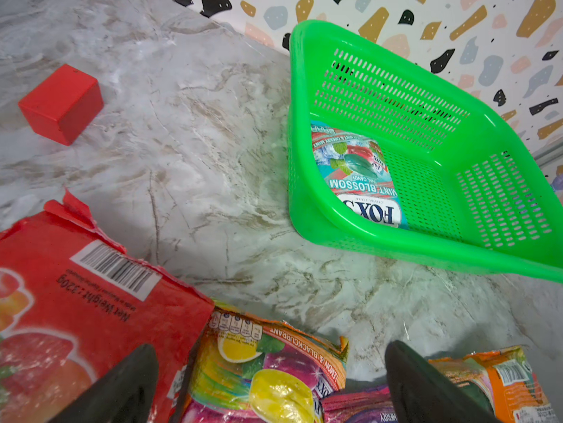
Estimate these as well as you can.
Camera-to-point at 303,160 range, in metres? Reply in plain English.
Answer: I'd estimate 0.169 m.
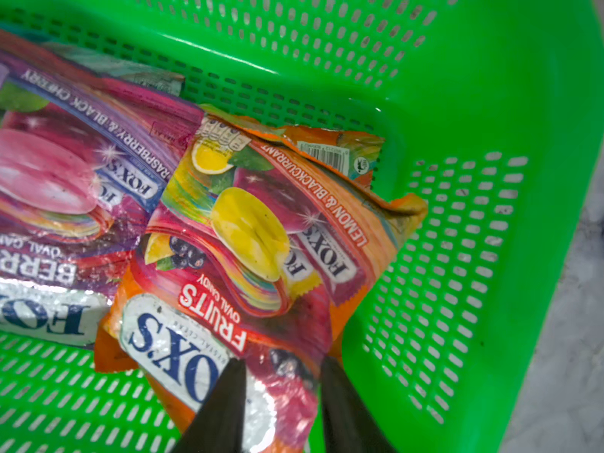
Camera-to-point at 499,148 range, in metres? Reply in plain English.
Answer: I'd estimate 0.136 m.
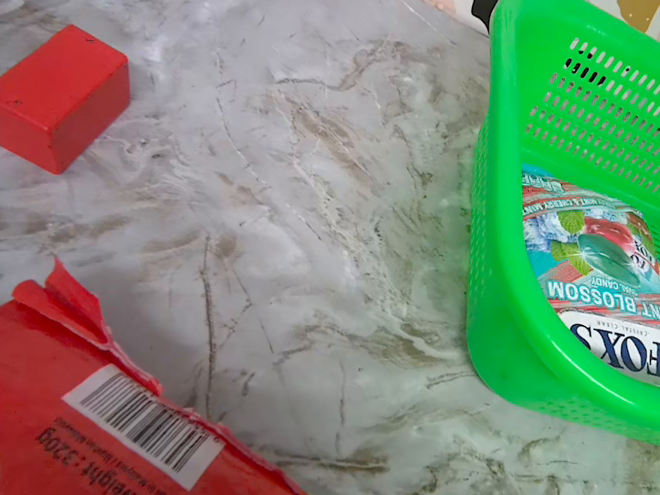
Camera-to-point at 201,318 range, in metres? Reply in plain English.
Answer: I'd estimate 0.240 m.
